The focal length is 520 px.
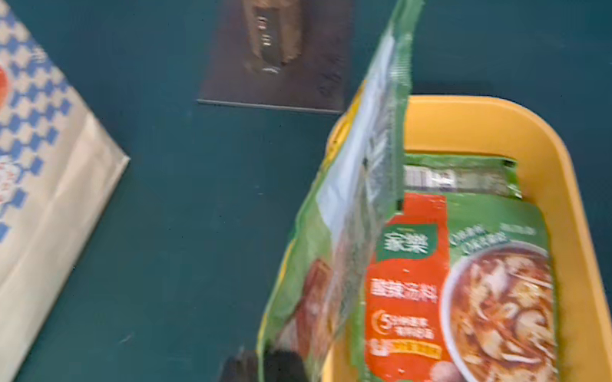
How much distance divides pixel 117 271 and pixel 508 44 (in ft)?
1.323

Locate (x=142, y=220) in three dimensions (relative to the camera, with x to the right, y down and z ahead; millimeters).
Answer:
(-145, 23, 451)

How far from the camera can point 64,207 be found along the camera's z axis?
0.397 m

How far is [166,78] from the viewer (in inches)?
20.10

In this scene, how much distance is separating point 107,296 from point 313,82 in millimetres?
256

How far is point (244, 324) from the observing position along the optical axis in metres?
0.413

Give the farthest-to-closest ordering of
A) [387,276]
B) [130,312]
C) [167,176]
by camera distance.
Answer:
[167,176] > [130,312] > [387,276]

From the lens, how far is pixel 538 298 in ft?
1.249

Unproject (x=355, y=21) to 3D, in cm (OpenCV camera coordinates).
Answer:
(4.9, -16.4, 52.4)

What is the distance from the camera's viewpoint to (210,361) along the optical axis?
40.4cm

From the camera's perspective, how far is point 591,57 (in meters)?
0.489

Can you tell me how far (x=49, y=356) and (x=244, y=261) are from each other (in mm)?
168

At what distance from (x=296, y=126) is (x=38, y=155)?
225mm

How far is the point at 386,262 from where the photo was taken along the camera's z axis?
1.281 feet

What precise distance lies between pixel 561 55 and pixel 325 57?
0.213 metres

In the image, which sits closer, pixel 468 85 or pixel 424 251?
pixel 424 251

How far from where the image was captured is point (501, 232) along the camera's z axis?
0.391 m

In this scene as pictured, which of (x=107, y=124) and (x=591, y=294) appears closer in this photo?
(x=591, y=294)

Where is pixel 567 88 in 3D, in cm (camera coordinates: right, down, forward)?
(22.6, -8.7, 47.7)

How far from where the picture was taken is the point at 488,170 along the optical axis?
415mm

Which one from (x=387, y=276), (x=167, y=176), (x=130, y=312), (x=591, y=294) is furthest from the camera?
(x=167, y=176)

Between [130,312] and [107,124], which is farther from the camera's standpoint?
[107,124]

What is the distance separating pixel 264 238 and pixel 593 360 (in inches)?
8.96
